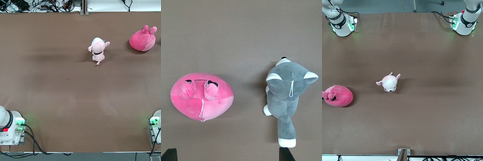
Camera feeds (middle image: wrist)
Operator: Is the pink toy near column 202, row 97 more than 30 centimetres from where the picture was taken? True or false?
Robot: True.
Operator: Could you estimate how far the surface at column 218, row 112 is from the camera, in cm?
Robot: Looks like 51.0 centimetres.
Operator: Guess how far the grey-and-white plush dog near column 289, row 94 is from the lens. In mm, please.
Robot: Its depth is about 481 millimetres.
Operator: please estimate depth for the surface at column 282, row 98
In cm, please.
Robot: The surface at column 282, row 98 sits about 50.9 centimetres away.
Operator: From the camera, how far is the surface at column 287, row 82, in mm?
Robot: Close to 463 millimetres.
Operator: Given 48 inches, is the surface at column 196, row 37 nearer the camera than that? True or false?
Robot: True.
